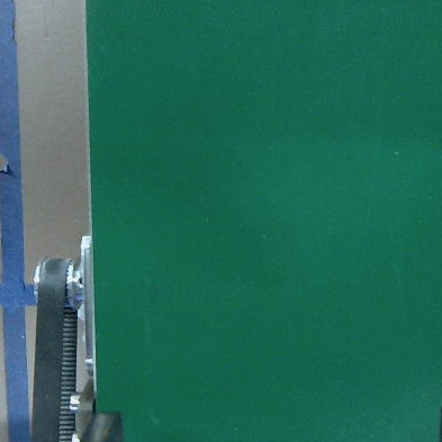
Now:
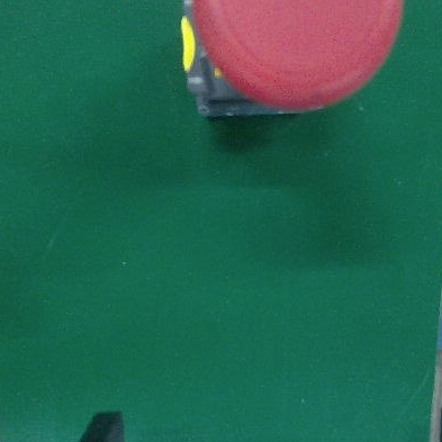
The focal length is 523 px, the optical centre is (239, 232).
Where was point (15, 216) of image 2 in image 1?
[118, 257]
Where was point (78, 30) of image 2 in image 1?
[180, 84]
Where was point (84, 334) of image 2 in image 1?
[179, 368]
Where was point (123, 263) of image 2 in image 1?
[217, 301]
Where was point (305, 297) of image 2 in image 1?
[389, 334]
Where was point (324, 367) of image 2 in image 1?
[407, 401]
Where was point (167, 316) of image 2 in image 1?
[257, 351]
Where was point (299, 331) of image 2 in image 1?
[383, 366]
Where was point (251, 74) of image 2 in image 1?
moved
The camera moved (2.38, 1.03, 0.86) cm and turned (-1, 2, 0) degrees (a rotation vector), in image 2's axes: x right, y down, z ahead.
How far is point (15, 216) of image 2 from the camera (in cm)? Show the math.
In image 1: (118, 257)
Lens distortion: small
Corrected for the turn = (118, 257) rotated by (1, -2, 0) degrees = (99, 248)
Shift in x = 99 - 15 = 84 px
Pixels from centre = 99 - 239 = -140 px
Depth = (focal length * move right - pixels from centre * move ahead) / shift = (523 * 2.38 - (-140) * 0.86) / 84 = (1244.74 - (-120.4)) / 84 = 1365.14 / 84 = 16.3 cm
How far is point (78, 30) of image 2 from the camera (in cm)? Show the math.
In image 1: (180, 84)
Lens distortion: small
Corrected for the turn = (180, 84) rotated by (1, -2, 0) degrees = (161, 73)
Shift in x = 161 - 78 = 83 px
Pixels from centre = 161 - 239 = -78 px
Depth = (focal length * move right - pixels from centre * move ahead) / shift = (523 * 2.38 - (-78) * 0.86) / 83 = (1244.74 - (-67.08)) / 83 = 1311.82 / 83 = 15.8 cm
